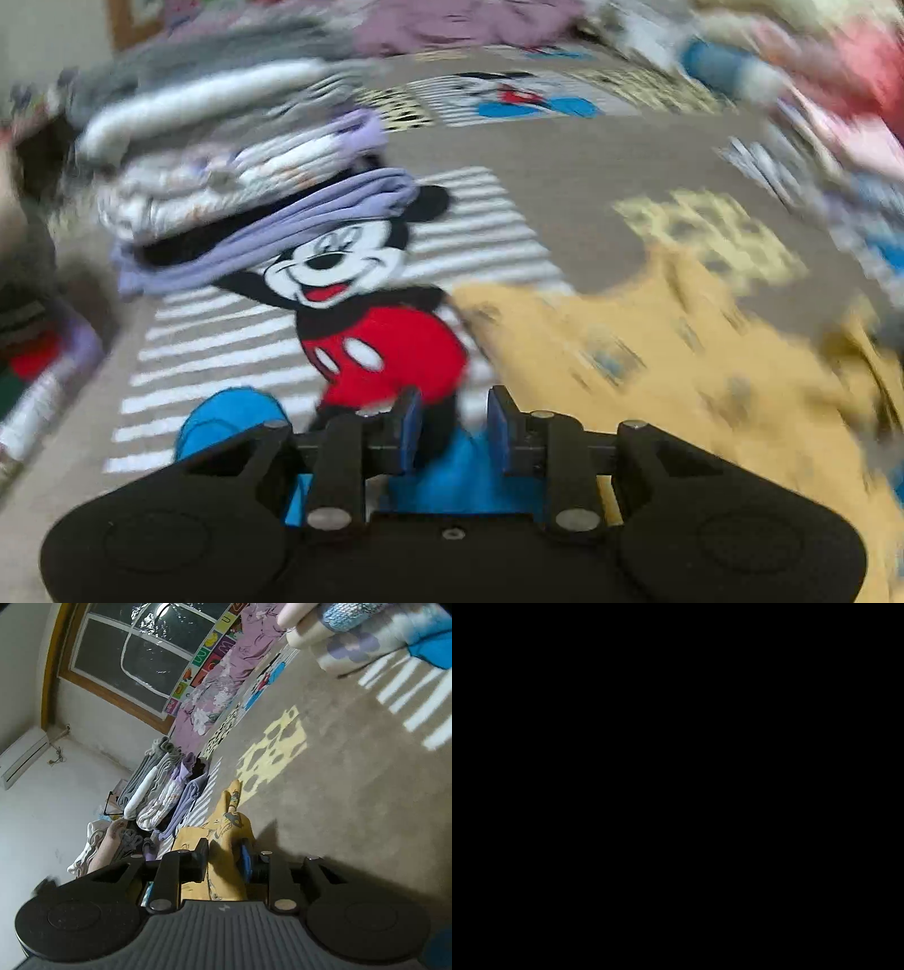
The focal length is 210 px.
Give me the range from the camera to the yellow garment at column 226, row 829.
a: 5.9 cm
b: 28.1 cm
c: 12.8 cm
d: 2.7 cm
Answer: c
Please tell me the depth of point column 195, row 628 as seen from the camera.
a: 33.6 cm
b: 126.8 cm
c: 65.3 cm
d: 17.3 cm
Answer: b
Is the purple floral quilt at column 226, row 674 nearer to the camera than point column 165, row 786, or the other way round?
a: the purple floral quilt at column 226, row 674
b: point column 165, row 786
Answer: b
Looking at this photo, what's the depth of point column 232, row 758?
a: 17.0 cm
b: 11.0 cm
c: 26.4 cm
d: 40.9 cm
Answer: d
